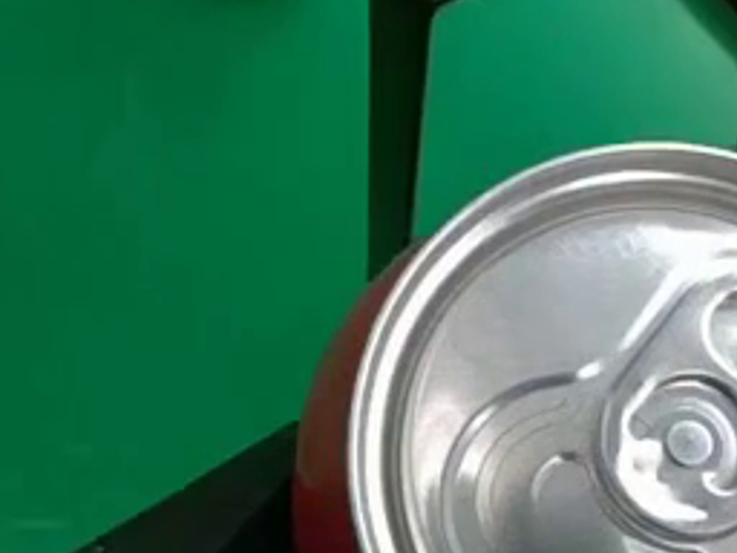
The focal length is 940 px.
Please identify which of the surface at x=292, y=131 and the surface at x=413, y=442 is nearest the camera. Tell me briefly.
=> The surface at x=413, y=442, I think.
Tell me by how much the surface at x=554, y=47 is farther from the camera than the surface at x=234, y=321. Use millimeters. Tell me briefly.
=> 44 mm, approximately.
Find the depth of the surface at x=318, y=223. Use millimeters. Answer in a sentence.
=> Its depth is about 291 mm.
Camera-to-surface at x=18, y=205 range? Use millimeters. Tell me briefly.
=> Around 292 mm.
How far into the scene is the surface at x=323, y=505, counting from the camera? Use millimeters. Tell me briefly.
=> About 79 mm from the camera.
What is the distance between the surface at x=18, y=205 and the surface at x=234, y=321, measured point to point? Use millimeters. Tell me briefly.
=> approx 71 mm
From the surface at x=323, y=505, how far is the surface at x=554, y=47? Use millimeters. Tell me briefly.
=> Around 271 mm.
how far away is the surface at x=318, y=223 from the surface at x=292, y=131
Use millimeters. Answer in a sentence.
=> I get 33 mm.
